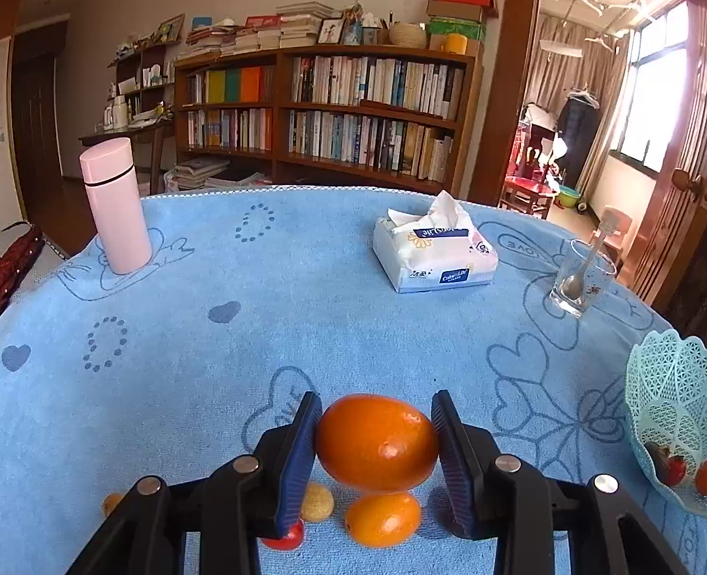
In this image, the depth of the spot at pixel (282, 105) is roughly one hundred thirty-five centimetres.
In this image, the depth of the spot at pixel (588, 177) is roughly three hundred forty-nine centimetres.
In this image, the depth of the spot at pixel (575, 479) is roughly nineteen centimetres.
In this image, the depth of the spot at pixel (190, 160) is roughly one hundred seventy-seven centimetres.
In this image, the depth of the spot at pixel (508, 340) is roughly thirty centimetres.
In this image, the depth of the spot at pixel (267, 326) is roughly thirty centimetres.
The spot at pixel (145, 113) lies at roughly one hundred sixty-seven centimetres from the camera.
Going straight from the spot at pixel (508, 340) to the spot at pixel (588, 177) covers four hundred fifty-nine centimetres.
